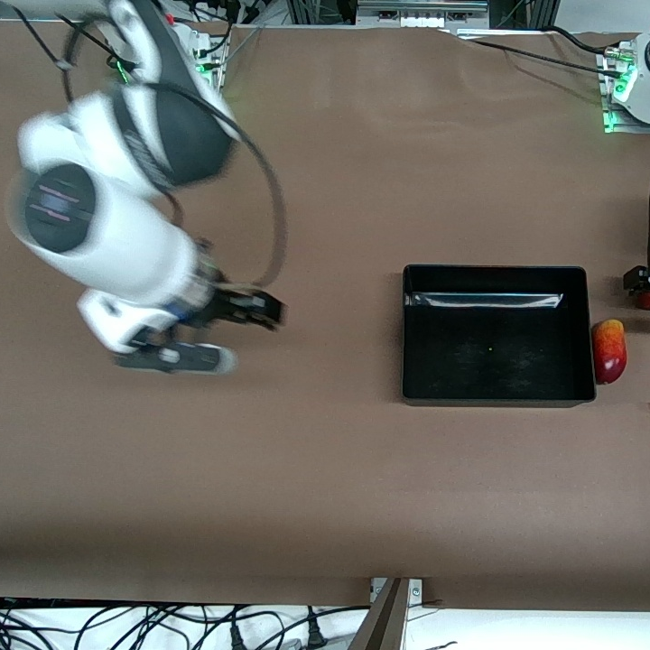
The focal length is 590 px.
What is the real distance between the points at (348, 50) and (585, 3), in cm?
138.7
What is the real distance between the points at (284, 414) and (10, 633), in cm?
54.5
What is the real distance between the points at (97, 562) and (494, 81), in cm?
119.5
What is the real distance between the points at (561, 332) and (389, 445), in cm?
38.2
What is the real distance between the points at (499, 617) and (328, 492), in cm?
34.7
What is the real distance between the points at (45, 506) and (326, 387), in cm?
51.1
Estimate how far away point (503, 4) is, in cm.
235.9
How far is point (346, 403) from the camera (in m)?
1.066
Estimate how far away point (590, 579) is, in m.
0.970
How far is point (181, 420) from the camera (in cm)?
105.3
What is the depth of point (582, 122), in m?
1.256
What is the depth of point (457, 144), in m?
1.232
